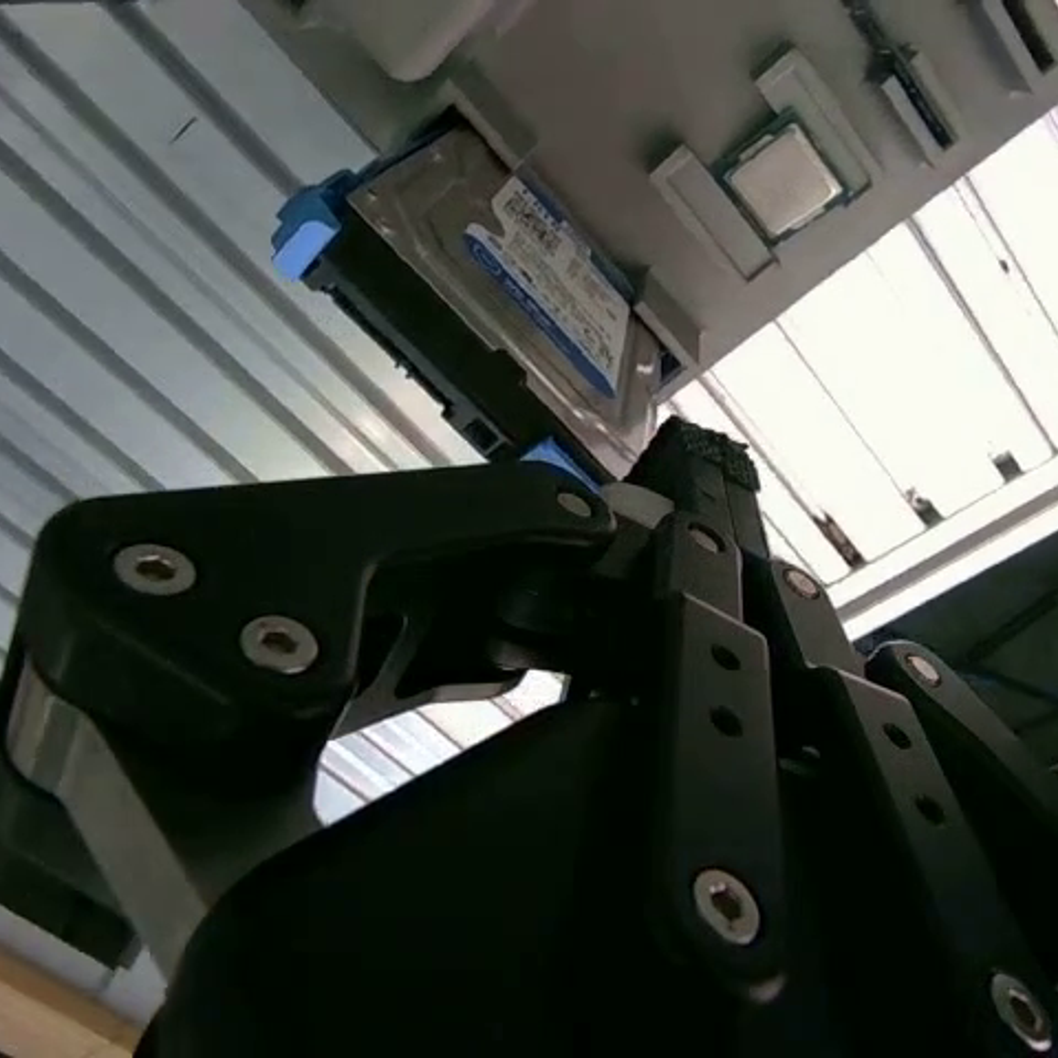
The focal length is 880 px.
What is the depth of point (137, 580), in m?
0.071
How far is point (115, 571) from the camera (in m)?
0.071
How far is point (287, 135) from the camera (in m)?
0.325
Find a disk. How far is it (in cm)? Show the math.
Pixel: (516, 261)
Edge pixels: (408, 157), (653, 407)
Apparent size = sqrt((653 - 408)^2 + (407 - 157)^2) = 350 px
Actual size: about 9.8 cm
Depth = focal length * actual size / apparent size = 880 * 9.8 / 350 = 24.6 cm
